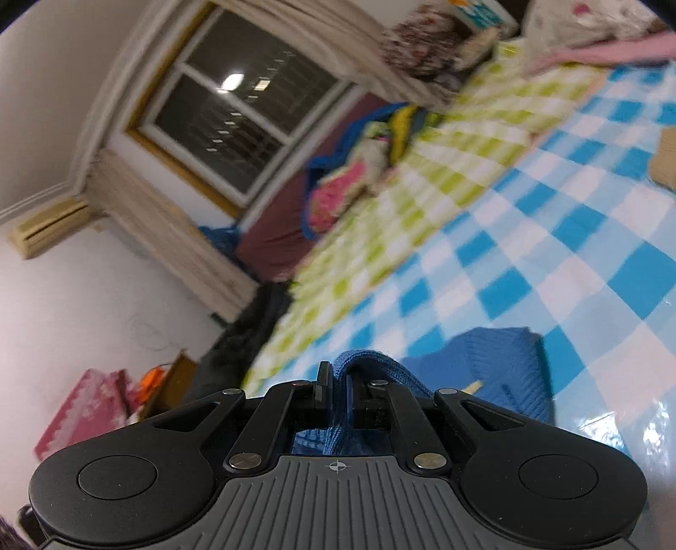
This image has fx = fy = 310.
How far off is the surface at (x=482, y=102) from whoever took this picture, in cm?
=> 73.3 cm
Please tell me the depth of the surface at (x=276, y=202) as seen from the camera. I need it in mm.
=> 2144 mm
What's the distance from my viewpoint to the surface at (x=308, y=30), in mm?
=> 1502 mm
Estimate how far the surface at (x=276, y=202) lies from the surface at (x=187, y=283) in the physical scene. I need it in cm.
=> 97.1 cm
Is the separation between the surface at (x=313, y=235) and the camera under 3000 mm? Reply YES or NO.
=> YES
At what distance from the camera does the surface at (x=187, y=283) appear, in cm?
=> 232.3 cm
